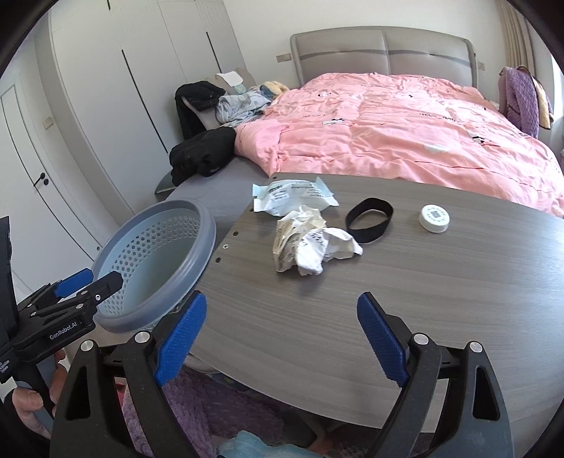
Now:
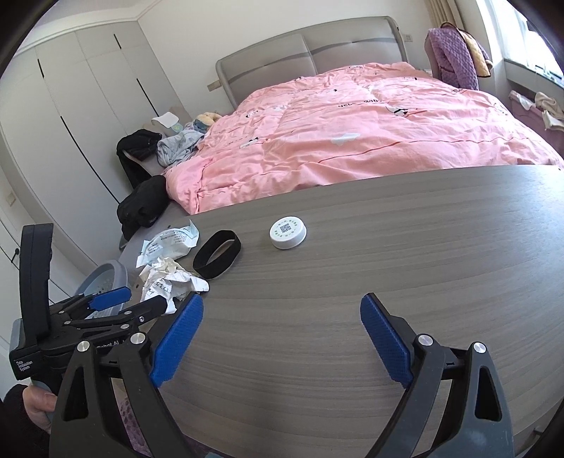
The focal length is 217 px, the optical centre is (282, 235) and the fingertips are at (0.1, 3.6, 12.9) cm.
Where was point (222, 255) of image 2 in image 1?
[380, 224]
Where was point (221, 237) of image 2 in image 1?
[370, 204]
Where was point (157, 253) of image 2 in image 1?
[282, 202]
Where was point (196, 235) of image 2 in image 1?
[330, 195]
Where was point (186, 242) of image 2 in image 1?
[325, 199]
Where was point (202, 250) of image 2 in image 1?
[352, 212]
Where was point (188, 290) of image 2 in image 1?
[340, 250]
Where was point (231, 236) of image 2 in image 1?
[380, 207]
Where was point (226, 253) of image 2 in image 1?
[386, 221]
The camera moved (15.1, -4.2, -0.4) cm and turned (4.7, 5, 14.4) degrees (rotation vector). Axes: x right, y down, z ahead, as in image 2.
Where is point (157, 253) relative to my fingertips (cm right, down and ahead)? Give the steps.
Same point in image 1: (282, 202)
Lens distortion: too large to triangulate
Depth by eye: about 27.8 cm
Right of the camera: about -18.3 cm
Down from the camera: about 2.6 cm
Offset = (right, down, depth) - fingertips = (-18.3, 2.6, 27.8) - (0.1, 3.6, 12.9) = (-18.4, -1.0, 14.9) cm
Between the fingers? no
